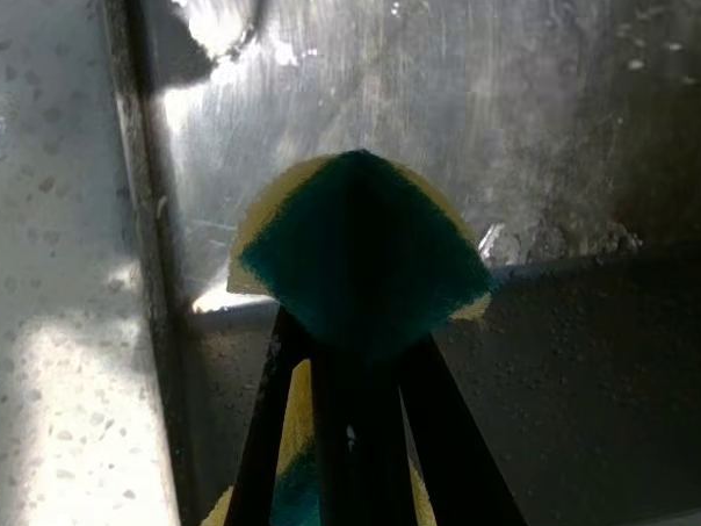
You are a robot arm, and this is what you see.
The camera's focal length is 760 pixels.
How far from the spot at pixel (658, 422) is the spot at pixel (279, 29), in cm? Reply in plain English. The distance separating the spot at pixel (279, 29) and the spot at pixel (658, 422) is roughly 26.6 centimeters.
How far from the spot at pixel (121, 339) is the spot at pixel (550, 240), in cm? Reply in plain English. The distance separating the spot at pixel (550, 240) and the spot at pixel (121, 339) is roughly 34.6 centimeters.
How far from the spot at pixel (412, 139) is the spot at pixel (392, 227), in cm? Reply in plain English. The distance separating the spot at pixel (392, 227) and the spot at pixel (412, 139) is roughly 33.3 centimeters.
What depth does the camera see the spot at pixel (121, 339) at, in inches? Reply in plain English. The camera is separated from the spot at pixel (121, 339) by 7.5 inches.
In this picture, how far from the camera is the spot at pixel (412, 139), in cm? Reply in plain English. In camera coordinates, the spot at pixel (412, 139) has a depth of 43.4 centimeters.
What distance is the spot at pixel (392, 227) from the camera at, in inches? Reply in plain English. In camera coordinates, the spot at pixel (392, 227) has a depth of 4.2 inches.
